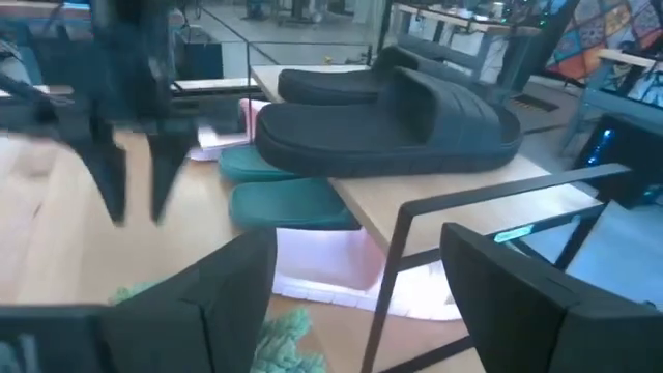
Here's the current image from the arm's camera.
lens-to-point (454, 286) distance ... 9.6 cm.
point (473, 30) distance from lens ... 350.6 cm.
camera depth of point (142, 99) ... 25.1 cm.
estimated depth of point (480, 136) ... 27.3 cm.
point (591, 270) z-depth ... 178.9 cm.
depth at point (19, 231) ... 37.6 cm.
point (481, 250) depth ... 8.3 cm.
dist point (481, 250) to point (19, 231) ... 48.8 cm.
